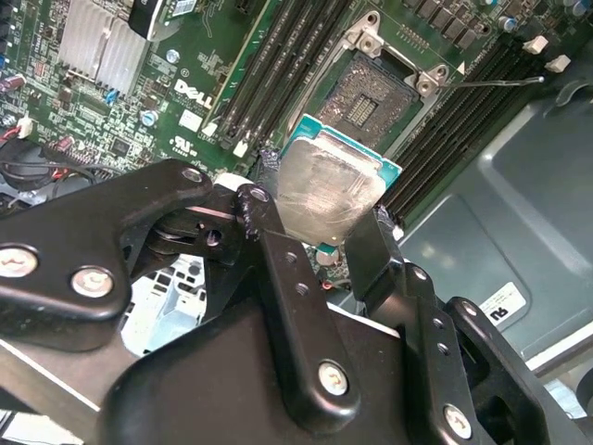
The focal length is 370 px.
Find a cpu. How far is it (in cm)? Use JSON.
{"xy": [329, 190], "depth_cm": 14.4}
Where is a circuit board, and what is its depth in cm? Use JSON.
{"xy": [208, 56], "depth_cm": 22.9}
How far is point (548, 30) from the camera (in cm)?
21.8
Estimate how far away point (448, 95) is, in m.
0.241
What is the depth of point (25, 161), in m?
0.268
